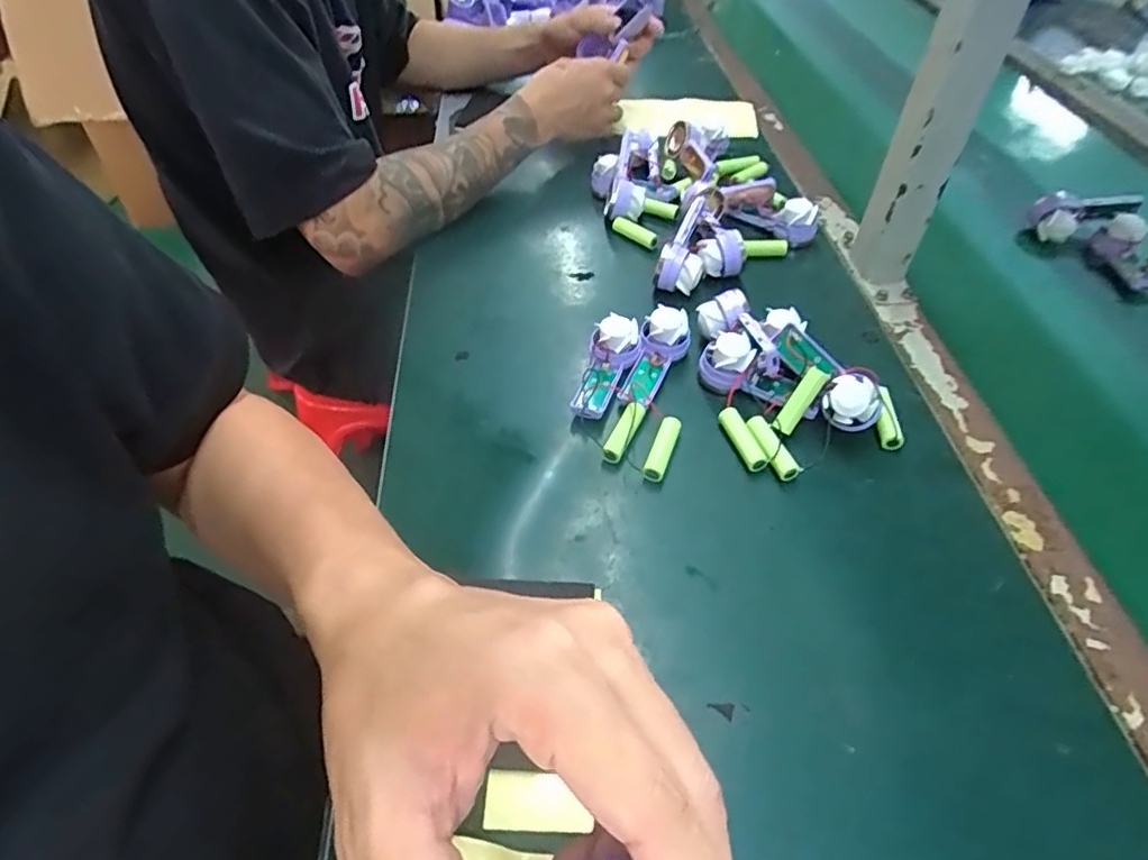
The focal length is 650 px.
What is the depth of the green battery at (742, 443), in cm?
44.9
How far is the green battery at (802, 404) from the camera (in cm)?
45.4
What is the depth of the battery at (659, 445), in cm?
44.9
